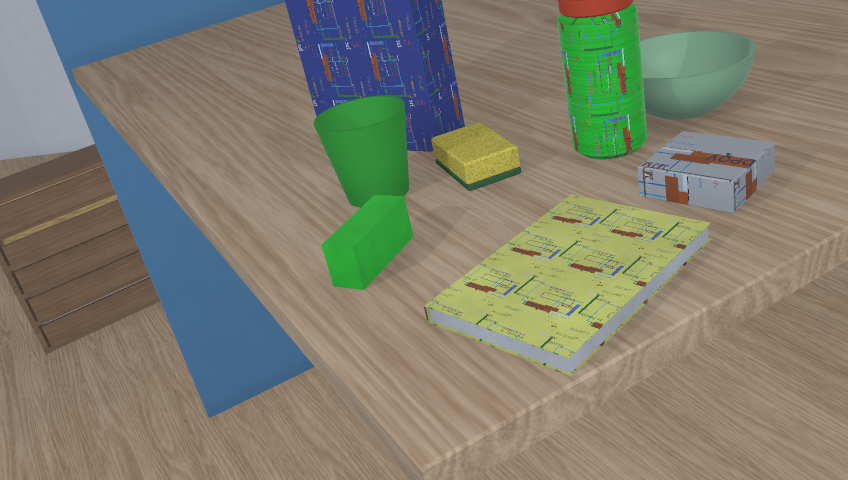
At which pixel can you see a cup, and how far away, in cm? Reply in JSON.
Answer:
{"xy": [367, 148], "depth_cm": 75.4}

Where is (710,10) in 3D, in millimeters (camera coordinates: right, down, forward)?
(383, -307, 1122)

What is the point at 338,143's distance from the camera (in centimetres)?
75.5

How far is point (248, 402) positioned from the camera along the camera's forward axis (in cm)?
200.8

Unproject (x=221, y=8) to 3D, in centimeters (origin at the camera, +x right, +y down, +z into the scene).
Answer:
(-40.6, -46.4, 168.2)

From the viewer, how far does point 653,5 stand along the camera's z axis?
1.195 meters

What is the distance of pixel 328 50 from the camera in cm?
88.3

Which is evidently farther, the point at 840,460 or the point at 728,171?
the point at 840,460

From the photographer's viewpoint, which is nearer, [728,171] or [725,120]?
[728,171]

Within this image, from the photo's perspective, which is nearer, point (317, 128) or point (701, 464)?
point (317, 128)

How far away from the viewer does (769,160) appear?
68.6cm

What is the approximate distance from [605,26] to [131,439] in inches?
64.79

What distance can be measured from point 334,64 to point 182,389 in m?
1.439

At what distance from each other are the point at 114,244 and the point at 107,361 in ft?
1.100

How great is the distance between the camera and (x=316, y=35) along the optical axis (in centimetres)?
88.1

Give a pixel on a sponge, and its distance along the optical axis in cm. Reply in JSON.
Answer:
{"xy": [476, 156], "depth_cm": 77.8}

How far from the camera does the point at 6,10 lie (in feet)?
12.162

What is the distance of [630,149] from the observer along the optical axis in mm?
776

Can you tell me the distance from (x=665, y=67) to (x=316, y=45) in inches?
14.64
